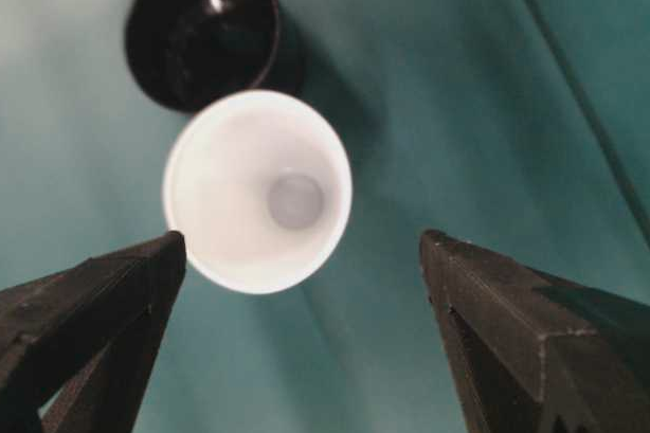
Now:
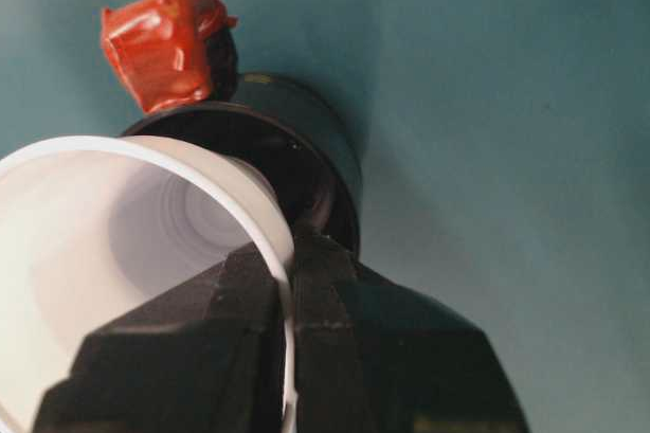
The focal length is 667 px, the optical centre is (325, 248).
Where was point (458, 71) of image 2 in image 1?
out of view
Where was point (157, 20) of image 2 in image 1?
out of view
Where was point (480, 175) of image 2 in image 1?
[385, 62]
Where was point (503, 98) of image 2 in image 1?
[397, 10]
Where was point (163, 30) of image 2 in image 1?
out of view
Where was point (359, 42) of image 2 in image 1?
out of view
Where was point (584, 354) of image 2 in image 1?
[478, 201]
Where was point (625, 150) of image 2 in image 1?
[483, 40]
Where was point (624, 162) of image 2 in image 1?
[483, 48]
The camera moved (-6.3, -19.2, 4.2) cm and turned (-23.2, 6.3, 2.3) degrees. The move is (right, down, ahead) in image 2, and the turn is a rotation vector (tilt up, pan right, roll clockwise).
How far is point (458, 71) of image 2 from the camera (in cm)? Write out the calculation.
Match in image 1: out of view, so can't triangulate
Depth by eye ~ 21.4 cm
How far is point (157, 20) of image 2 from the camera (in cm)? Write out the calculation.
Match in image 1: out of view, so can't triangulate
Depth by eye ~ 14.9 cm
